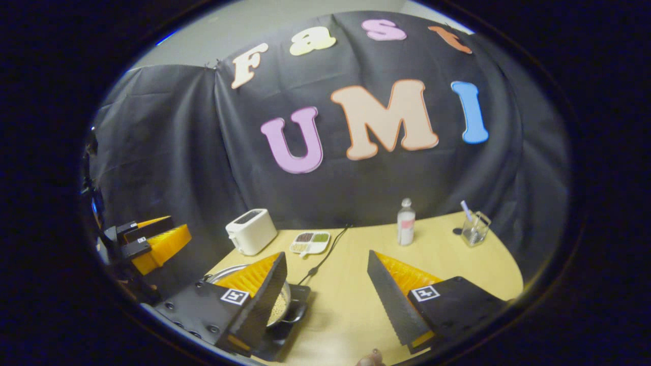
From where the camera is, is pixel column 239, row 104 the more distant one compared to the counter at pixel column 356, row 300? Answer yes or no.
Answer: Yes.
